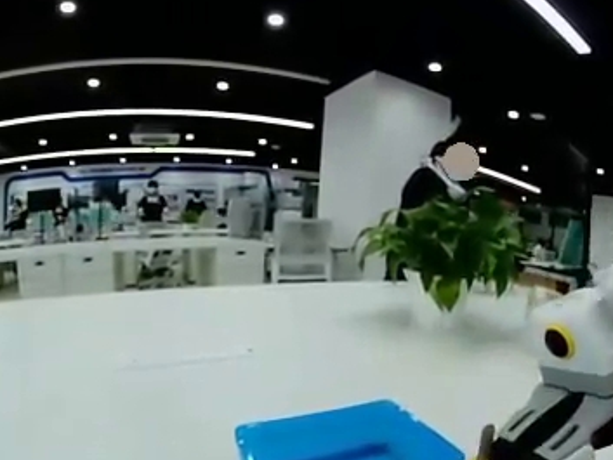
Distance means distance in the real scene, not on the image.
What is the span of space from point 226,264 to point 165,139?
318.6 cm

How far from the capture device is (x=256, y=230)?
11.891ft

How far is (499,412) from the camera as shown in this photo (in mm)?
399

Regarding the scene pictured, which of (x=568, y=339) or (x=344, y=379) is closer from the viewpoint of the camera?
(x=568, y=339)

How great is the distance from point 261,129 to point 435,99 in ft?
8.50

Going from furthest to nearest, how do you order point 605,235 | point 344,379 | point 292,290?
1. point 605,235
2. point 292,290
3. point 344,379

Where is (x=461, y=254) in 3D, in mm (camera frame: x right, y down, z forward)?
(320, 40, 715)

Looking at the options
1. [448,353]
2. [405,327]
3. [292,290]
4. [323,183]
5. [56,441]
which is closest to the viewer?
[56,441]

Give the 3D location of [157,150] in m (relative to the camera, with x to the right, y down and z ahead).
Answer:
(-2.201, -1.288, 5.111)

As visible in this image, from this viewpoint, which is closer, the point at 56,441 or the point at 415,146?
the point at 56,441

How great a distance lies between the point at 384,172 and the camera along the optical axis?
3.38 metres

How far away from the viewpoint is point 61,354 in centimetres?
50.7

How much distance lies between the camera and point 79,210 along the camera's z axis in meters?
4.74

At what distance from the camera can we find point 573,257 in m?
1.55

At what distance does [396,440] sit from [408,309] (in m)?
0.68

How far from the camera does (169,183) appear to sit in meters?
5.14

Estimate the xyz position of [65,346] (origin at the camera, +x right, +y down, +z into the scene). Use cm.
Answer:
(-45.3, 18.9, 54.8)

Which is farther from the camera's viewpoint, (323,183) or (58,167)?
(58,167)

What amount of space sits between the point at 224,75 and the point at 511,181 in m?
4.05

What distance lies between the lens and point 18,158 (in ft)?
15.14

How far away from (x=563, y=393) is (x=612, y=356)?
5.5 cm

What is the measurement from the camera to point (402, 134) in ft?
11.35

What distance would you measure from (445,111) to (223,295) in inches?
138.07
